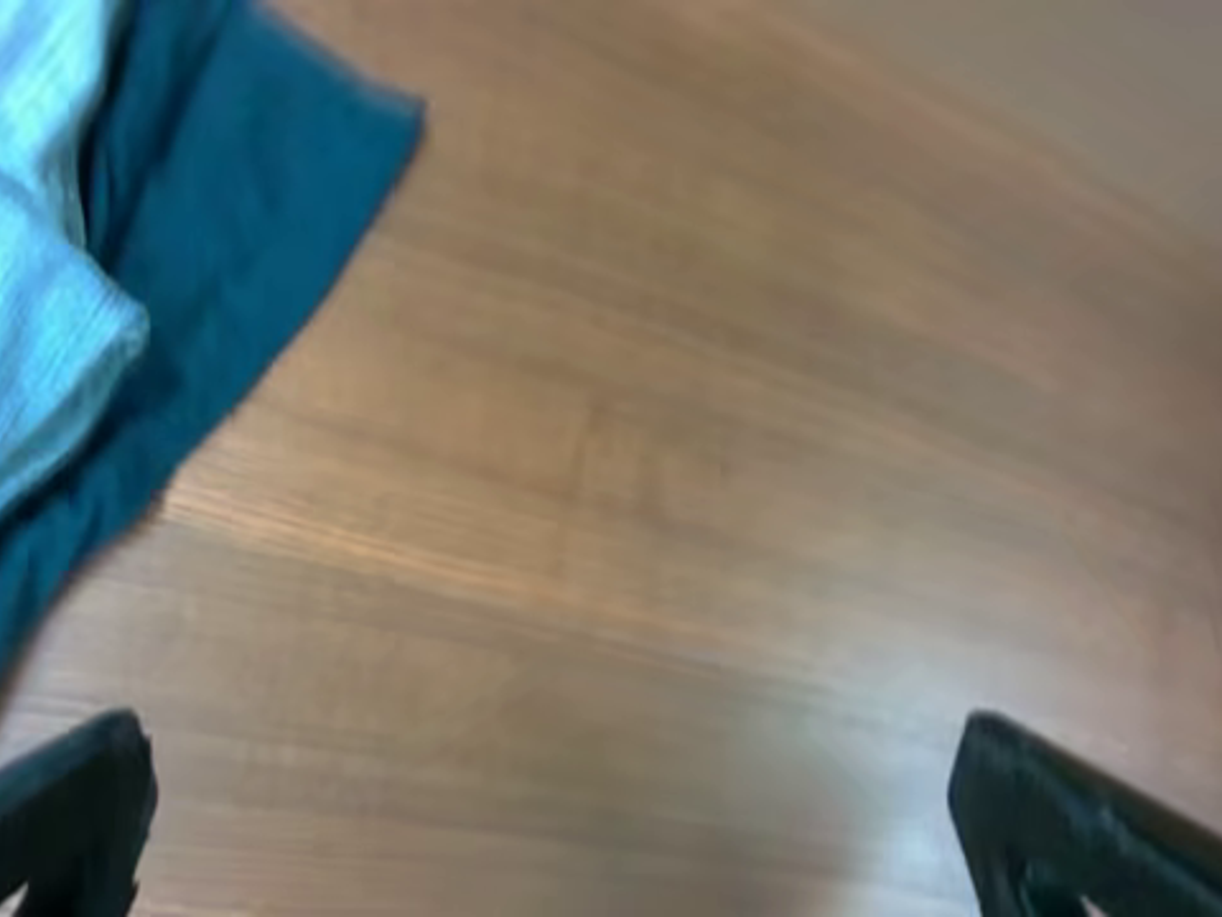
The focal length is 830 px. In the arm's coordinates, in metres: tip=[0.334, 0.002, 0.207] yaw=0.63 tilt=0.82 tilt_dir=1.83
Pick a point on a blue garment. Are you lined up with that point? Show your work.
Blue garment: at (248, 154)
Where the gripper would land if lowered vertically: (331, 724)
Gap right in the picture ≈ -0.052 m
Gap up in the picture ≈ 0.216 m
Picture right, in the arm's axes = (cos(yaw), sin(yaw)) = (cos(0.63), sin(0.63)) = (0.808, 0.589)
Picture up, in the arm's axes = (-sin(yaw), cos(yaw)) = (-0.589, 0.808)
Move = gap right × picture right + gap up × picture up = -0.052 × (0.808, 0.589) + 0.216 × (-0.589, 0.808) = (-0.169, 0.144) m
New position = tip + move = (0.334, 0.002) + (-0.169, 0.144) = (0.165, 0.146) m
Distance to move = √((-0.169)² + 0.144²) = 0.222 m
Lined up (within 0.02 m)? 0.222 ≥ 0.02, so no
